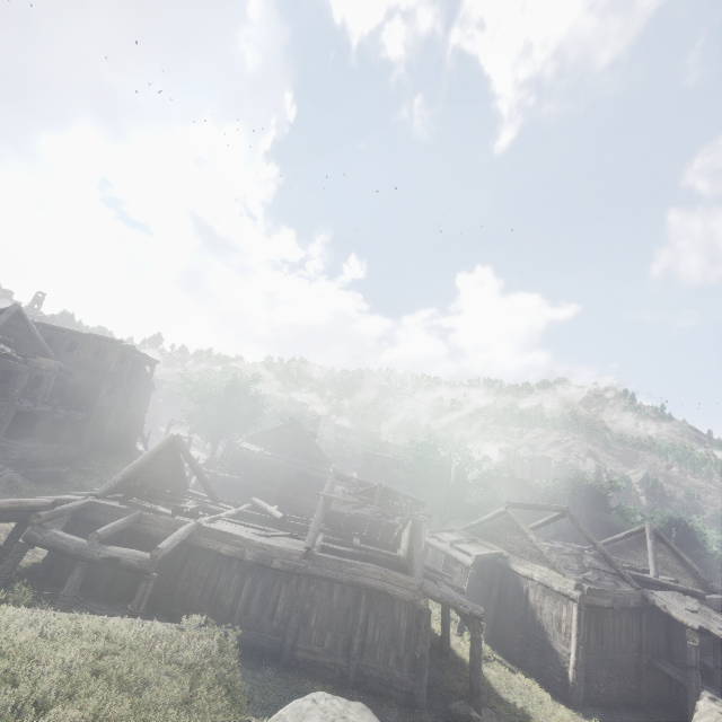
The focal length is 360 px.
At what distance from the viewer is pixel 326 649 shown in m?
13.1

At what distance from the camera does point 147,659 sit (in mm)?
6207

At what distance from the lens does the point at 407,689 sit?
1275cm

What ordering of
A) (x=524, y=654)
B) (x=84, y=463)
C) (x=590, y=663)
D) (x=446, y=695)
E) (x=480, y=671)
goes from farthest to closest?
(x=84, y=463) → (x=524, y=654) → (x=590, y=663) → (x=446, y=695) → (x=480, y=671)

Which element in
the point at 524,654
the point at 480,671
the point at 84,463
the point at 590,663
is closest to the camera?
the point at 480,671

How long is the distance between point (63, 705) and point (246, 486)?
29168 mm

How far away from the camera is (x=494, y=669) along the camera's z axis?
1691 centimetres

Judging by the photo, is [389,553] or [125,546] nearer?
[125,546]

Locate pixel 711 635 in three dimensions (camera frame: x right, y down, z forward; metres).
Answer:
(16.83, 13.20, 17.34)

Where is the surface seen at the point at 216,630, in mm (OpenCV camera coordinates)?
(-3176, 5896, 7910)

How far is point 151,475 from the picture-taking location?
749 inches

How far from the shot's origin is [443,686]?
1423cm

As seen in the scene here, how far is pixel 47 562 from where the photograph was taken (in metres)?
13.7

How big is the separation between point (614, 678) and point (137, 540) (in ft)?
74.2

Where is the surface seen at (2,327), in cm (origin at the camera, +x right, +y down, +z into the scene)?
(-2642, -245, 2662)

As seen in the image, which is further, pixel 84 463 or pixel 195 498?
pixel 84 463

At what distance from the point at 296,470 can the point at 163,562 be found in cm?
1770

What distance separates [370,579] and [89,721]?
35.3 ft

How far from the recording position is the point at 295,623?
13.2 metres

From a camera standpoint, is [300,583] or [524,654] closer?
[300,583]

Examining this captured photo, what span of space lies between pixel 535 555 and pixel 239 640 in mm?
15496

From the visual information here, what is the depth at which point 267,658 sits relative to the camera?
12.6 meters

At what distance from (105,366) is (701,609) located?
4374cm
